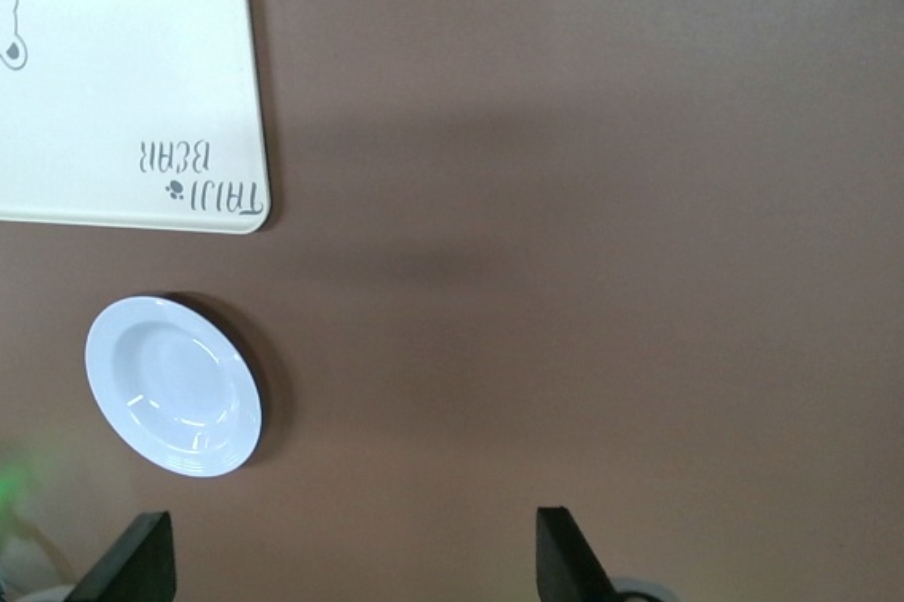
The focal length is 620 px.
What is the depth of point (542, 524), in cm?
14.3
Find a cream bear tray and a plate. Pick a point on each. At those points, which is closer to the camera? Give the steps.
Cream bear tray: at (91, 59), depth ≈ 57.5 cm
Plate: at (172, 383), depth ≈ 69.0 cm
Comparison: 57.5 < 69.0
Closer: cream bear tray
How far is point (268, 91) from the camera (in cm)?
53.0
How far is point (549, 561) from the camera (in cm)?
13.8
